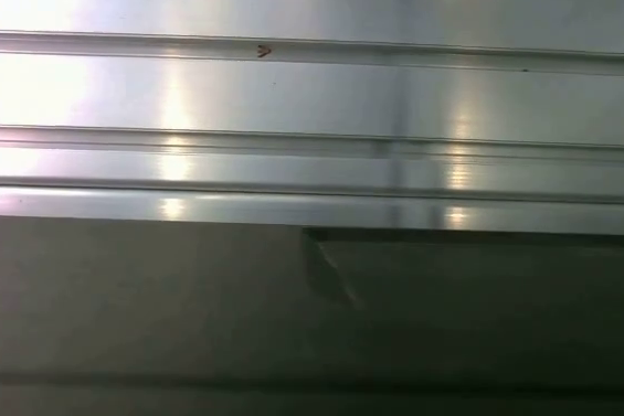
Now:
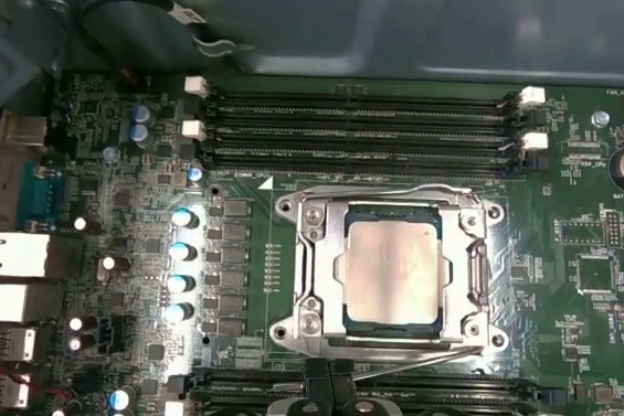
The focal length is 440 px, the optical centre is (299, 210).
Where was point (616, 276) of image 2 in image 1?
out of view
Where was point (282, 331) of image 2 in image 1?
out of view
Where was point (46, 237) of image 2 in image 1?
out of view
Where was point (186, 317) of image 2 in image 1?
out of view
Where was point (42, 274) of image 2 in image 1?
out of view
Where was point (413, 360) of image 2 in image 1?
out of view
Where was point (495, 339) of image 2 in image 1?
out of view
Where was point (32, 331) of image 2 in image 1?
out of view
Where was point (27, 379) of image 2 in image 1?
out of view
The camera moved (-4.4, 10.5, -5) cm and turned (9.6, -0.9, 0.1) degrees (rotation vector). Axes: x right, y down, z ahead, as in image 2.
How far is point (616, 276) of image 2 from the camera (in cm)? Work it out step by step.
Match in image 1: out of view, so can't triangulate
Estimated depth ≈ 19.3 cm
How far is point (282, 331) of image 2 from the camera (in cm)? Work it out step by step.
Match in image 1: out of view, so can't triangulate
Estimated depth ≈ 19.0 cm
